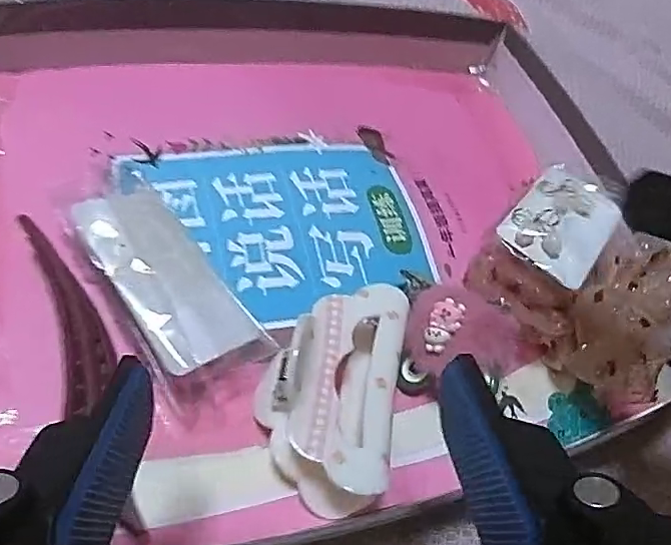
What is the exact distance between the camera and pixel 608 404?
0.707ft

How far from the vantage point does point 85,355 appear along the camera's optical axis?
0.164m

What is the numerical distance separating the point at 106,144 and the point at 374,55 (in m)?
0.152

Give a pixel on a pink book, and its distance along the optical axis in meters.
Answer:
(194,114), 0.264 meters

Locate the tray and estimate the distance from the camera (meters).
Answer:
(194, 14), 0.265 meters

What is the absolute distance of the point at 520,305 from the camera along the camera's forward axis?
23.2 cm

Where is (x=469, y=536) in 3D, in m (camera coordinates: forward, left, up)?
(0.193, -0.046, -0.090)

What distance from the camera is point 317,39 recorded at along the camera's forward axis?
0.298 meters

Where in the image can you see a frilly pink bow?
(615,325)

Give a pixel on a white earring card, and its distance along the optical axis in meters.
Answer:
(560, 224), 0.237 meters

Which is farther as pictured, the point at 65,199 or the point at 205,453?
the point at 65,199

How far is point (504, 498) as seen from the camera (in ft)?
0.277

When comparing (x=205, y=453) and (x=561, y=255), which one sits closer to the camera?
(x=205, y=453)

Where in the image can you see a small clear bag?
(169, 285)

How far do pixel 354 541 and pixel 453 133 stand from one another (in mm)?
207

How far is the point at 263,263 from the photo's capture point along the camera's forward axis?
22.9 cm

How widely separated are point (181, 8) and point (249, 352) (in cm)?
16.3

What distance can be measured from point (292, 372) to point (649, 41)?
447 mm

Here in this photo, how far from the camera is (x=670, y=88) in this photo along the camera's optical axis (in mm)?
405

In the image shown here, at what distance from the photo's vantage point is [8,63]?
243mm

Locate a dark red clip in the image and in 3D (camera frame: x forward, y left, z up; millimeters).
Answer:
(79, 325), at (168, 74, -16)

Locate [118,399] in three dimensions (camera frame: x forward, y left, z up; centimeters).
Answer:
(10.1, 3.7, -2.3)
